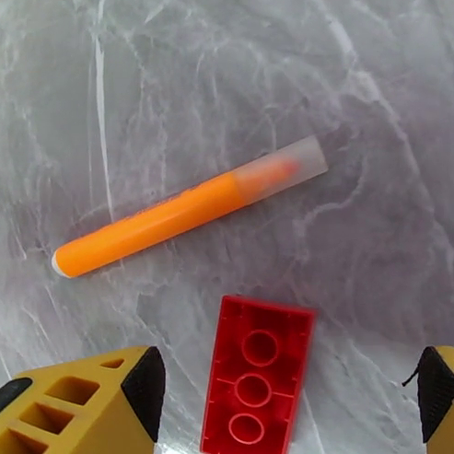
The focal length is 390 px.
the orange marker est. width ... 1.4 centimeters
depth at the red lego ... 12.6 centimeters
